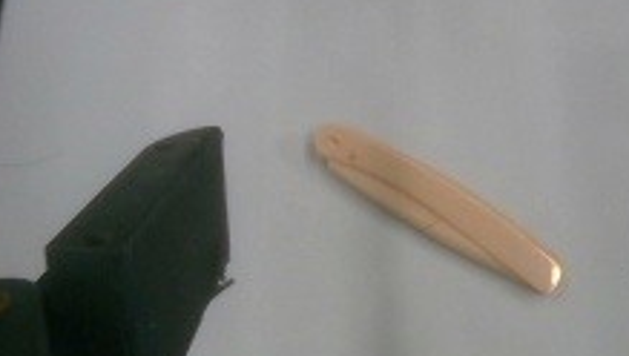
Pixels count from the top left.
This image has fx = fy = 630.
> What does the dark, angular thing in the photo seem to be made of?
It looks like it is made of a matte, dark plastic or rubber.
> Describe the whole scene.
A slim, tan object with rounded ends lies diagonally on a plain, pale surface, looking a bit like a closed folding knife. A dark gripper finger comes in from the lower left. The picture is slightly blurry, and the rest of the surface is mostly bare.
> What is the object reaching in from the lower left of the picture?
A gripper finger
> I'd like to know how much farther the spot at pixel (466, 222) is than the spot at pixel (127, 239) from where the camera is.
around 0.105 m
